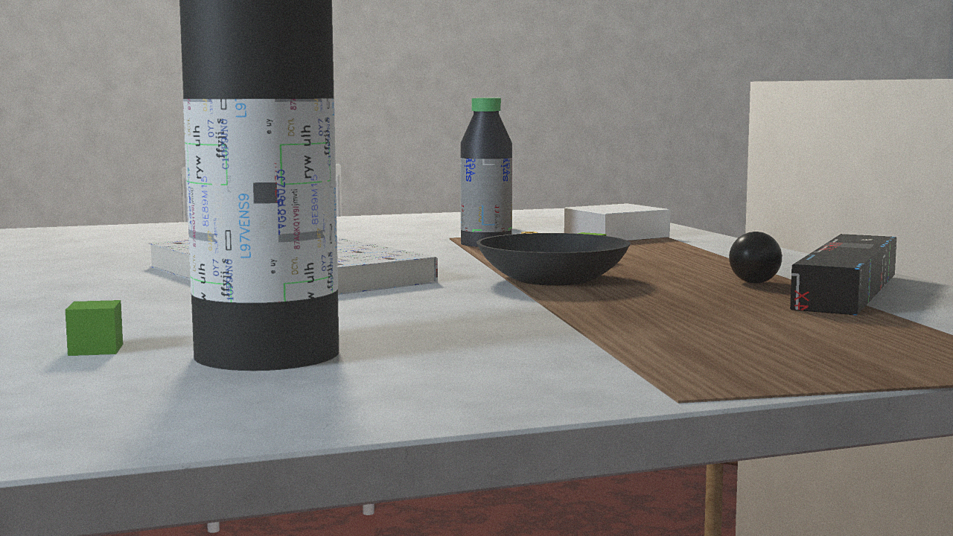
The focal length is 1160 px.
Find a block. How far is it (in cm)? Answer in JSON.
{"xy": [94, 327], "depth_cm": 70.6}
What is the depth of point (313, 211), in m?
0.670
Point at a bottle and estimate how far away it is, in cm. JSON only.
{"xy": [485, 174], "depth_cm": 117.2}
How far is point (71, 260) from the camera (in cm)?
110.2
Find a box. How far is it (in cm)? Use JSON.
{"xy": [843, 274], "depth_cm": 82.0}
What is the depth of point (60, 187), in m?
3.888
